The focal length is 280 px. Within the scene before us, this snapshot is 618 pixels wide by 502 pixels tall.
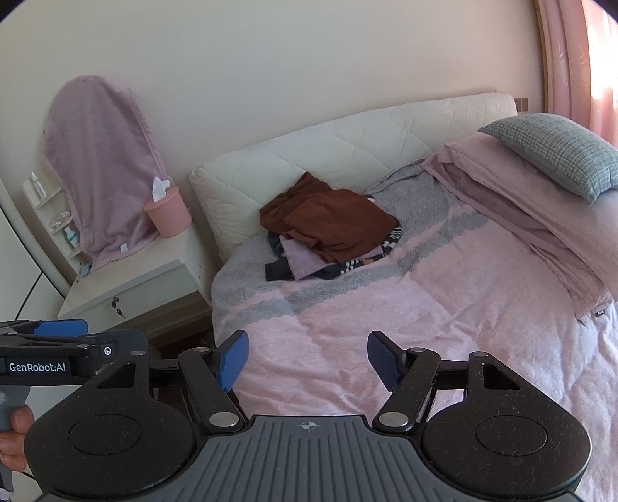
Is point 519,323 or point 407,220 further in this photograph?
point 407,220

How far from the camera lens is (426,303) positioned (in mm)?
591

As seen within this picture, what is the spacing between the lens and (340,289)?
67.9cm

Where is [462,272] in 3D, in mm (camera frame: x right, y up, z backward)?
(362, -3, -611)

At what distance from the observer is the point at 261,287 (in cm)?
76.0

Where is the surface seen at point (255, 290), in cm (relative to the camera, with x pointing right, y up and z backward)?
(-13.6, -5.1, -75.5)

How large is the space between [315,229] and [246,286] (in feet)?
0.796

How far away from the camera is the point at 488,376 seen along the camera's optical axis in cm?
7.5

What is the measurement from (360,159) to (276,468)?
0.979 meters

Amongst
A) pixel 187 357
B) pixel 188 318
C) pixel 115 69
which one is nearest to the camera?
pixel 187 357

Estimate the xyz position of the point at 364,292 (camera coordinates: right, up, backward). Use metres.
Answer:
(0.130, -0.048, -0.656)

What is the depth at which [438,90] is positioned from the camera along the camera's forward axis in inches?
38.07

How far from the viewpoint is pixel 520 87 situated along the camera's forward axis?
1.013 meters

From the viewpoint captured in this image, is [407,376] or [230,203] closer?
[407,376]

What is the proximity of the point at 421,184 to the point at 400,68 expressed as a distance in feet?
1.636

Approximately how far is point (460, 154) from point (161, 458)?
1.011 metres

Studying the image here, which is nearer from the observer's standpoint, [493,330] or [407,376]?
[407,376]

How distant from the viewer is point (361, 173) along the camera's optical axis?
3.071 ft

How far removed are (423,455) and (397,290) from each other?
621mm

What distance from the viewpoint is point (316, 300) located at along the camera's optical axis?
672 mm

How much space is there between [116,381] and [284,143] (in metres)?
0.923

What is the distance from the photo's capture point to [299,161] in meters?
0.883

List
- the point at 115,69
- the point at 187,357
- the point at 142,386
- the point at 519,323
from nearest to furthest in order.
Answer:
the point at 142,386, the point at 187,357, the point at 519,323, the point at 115,69
